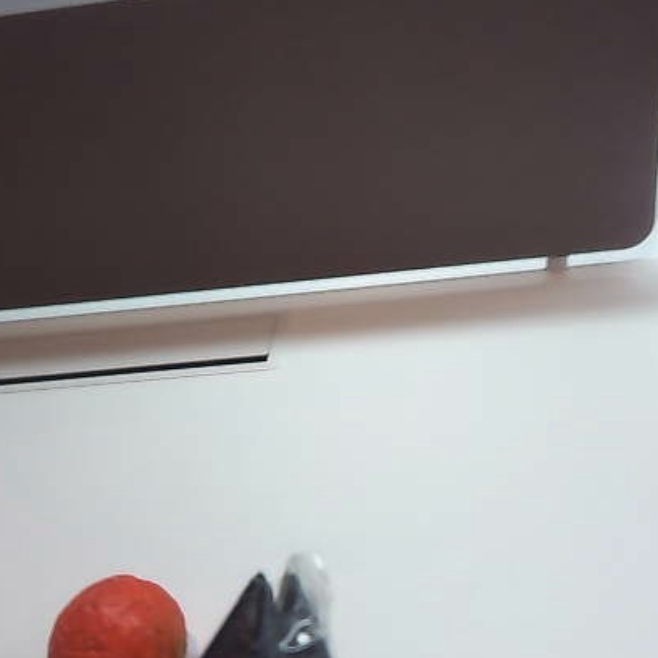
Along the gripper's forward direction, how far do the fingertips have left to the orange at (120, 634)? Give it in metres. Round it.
Approx. 0.18 metres.
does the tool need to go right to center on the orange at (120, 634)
Nope.
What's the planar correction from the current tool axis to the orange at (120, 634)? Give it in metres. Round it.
0.12 metres to the left; 0.28 metres down.
